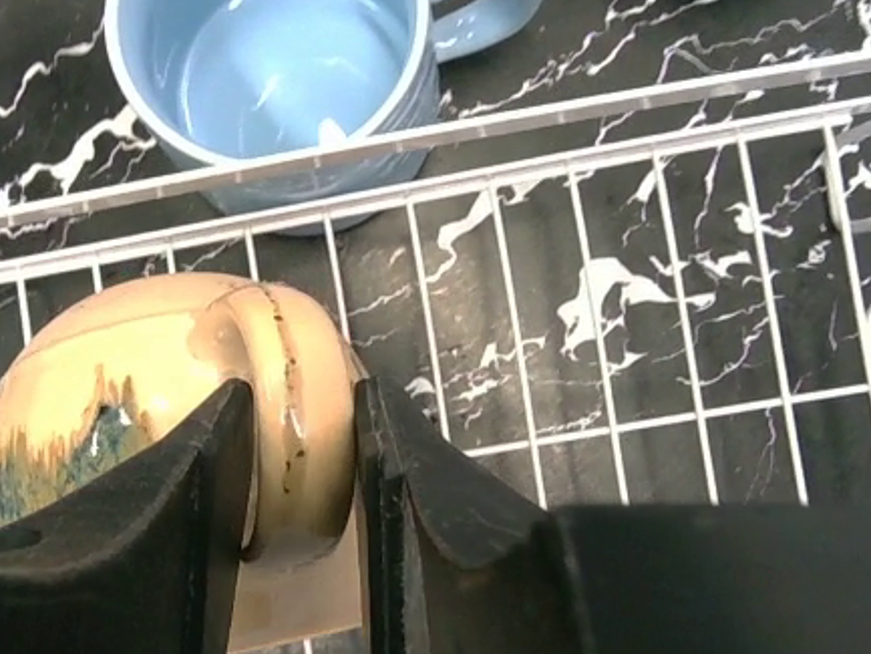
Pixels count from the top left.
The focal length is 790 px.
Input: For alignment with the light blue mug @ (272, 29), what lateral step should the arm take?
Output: left: 0.7 inches
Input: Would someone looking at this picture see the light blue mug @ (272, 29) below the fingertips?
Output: no
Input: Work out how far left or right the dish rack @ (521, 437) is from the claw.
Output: right: 2.9 inches
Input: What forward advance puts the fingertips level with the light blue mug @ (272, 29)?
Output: 7.3 inches
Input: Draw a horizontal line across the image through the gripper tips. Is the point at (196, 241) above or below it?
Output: above
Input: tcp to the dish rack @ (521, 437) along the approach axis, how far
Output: 2.5 inches
